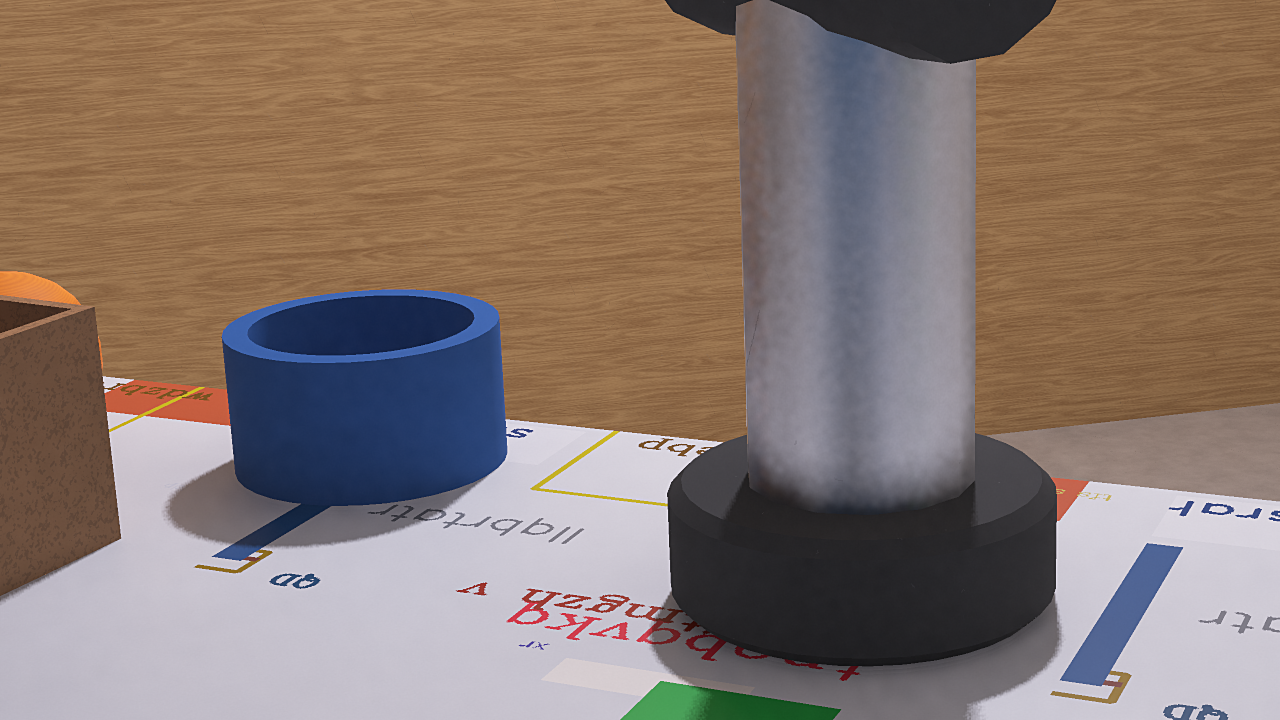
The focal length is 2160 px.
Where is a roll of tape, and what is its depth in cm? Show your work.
Location: (365, 400)
Edge pixels: (229, 408), (503, 387)
Apparent size = √((503 − 229)² + (408 − 387)²) = 275 px
Actual size ≈ 9.0 cm
Distance from the camera = focal length × actual size / apparent size = 2160 × 9.0 / 275 = 70.7 cm
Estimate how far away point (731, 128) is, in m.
3.466
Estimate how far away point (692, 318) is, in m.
3.538
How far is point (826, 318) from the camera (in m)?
0.556
